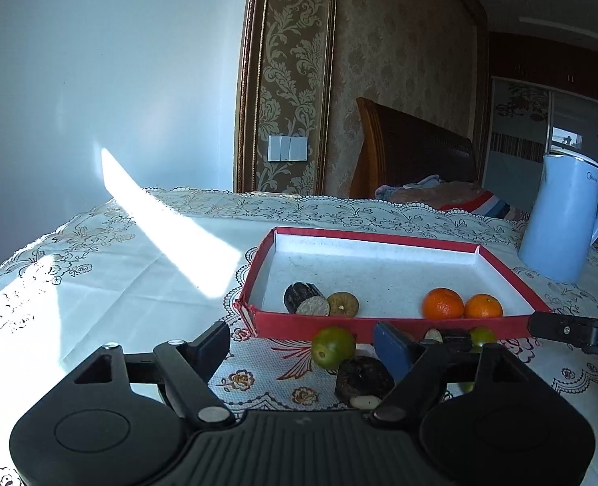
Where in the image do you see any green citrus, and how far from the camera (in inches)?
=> (332, 347), 7.9 inches
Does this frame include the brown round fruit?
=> yep
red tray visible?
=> yep
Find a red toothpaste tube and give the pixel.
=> I don't see a red toothpaste tube.
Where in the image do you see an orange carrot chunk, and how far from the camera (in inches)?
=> I can't spot any orange carrot chunk.
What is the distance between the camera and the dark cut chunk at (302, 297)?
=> roughly 9.5 inches
